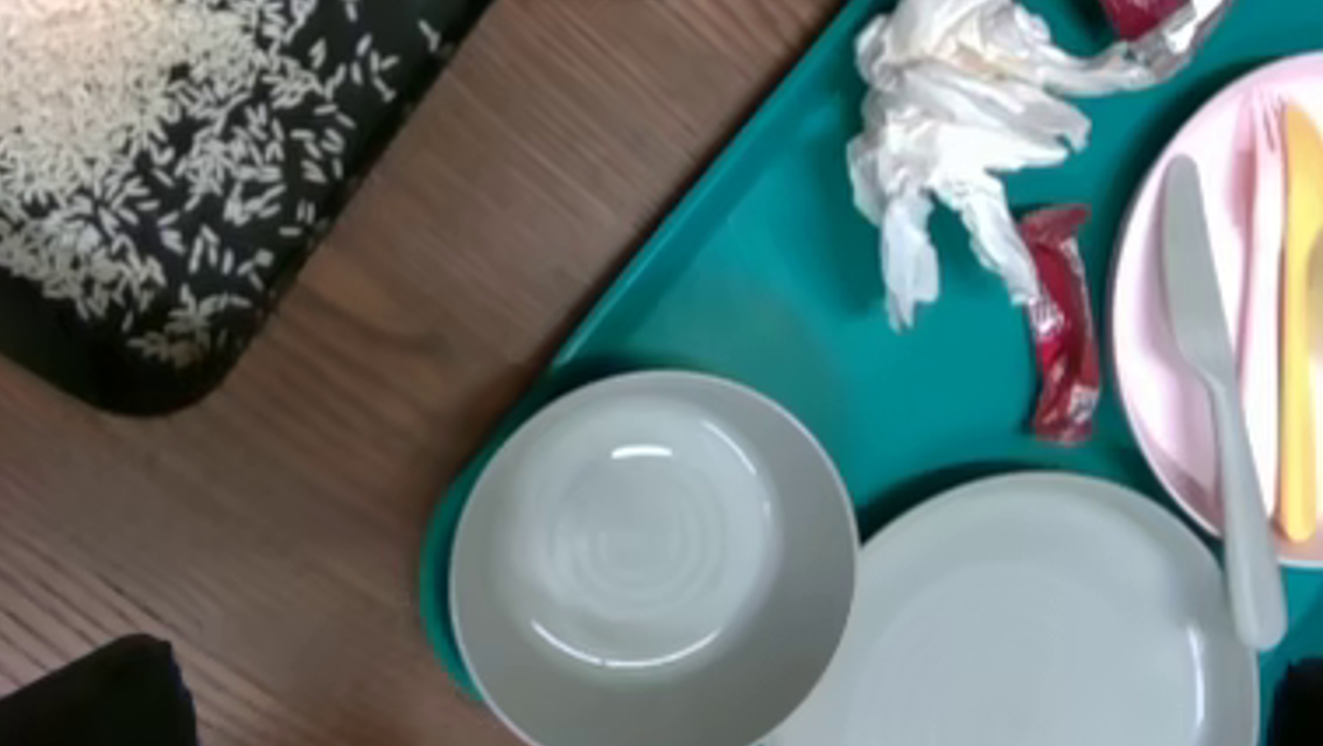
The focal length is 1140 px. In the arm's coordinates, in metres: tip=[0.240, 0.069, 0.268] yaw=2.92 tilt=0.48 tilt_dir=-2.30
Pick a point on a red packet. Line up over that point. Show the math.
Red packet: pixel (1058, 320)
Spot straight below the gripper: (511, 368)
Offset right in the image ≈ 0.184 m
Offset up in the image ≈ 0.016 m
Image right, in the arm's axes = (cos(yaw), sin(yaw)) = (cos(2.92), sin(2.92)) = (-0.976, 0.220)
Image up, in the arm's axes = (-sin(yaw), cos(yaw)) = (-0.220, -0.976)
Move = offset right × image right + offset up × image up = 0.184 × (-0.976, 0.220) + 0.016 × (-0.220, -0.976) = (-0.183, 0.025) m
Goal = tip + move = (0.240, 0.069) + (-0.183, 0.025) = (0.057, 0.094) m
Distance to move = √((-0.183)² + 0.025²) = 0.185 m
Lined up to begin with (within 0.02 m)? 0.185 ≥ 0.02, so no
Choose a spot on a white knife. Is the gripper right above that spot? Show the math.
White knife: pixel (1247, 537)
Spot straight below the gripper: (511, 368)
Offset right in the image ≈ 0.250 m
Offset up in the image ≈ -0.059 m
Image right, in the arm's axes = (cos(yaw), sin(yaw)) = (cos(2.92), sin(2.92)) = (-0.976, 0.220)
Image up, in the arm's axes = (-sin(yaw), cos(yaw)) = (-0.220, -0.976)
Move = offset right × image right + offset up × image up = 0.250 × (-0.976, 0.220) + (-0.059) × (-0.220, -0.976) = (-0.231, 0.113) m
Goal = tip + move = (0.240, 0.069) + (-0.231, 0.113) = (0.009, 0.182) m
Distance to move = √((-0.231)² + 0.113²) = 0.257 m
Lined up (within 0.02 m)? 0.257 ≥ 0.02, so no
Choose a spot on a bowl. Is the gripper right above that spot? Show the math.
Bowl: pixel (652, 579)
Spot straight below the gripper: (511, 368)
Offset right in the image ≈ 0.045 m
Offset up in the image ≈ -0.070 m
Image right, in the arm's axes = (cos(yaw), sin(yaw)) = (cos(2.92), sin(2.92)) = (-0.976, 0.220)
Image up, in the arm's axes = (-sin(yaw), cos(yaw)) = (-0.220, -0.976)
Move = offset right × image right + offset up × image up = 0.045 × (-0.976, 0.220) + (-0.070) × (-0.220, -0.976) = (-0.029, 0.078) m
Goal = tip + move = (0.240, 0.069) + (-0.029, 0.078) = (0.211, 0.147) m
Distance to move = √((-0.029)² + 0.078²) = 0.083 m
Lined up (within 0.02 m)? 0.083 ≥ 0.02, so no
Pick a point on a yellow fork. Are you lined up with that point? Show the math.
Yellow fork: pixel (1300, 313)
Spot straight below the gripper: (511, 368)
Offset right in the image ≈ 0.284 m
Offset up in the image ≈ 0.018 m
Image right, in the arm's axes = (cos(yaw), sin(yaw)) = (cos(2.92), sin(2.92)) = (-0.976, 0.220)
Image up, in the arm's axes = (-sin(yaw), cos(yaw)) = (-0.220, -0.976)
Move = offset right × image right + offset up × image up = 0.284 × (-0.976, 0.220) + 0.018 × (-0.220, -0.976) = (-0.281, 0.045) m
Goal = tip + move = (0.240, 0.069) + (-0.281, 0.045) = (-0.041, 0.114) m
Distance to move = √((-0.281)² + 0.045²) = 0.285 m
Lined up (within 0.02 m)? 0.285 ≥ 0.02, so no
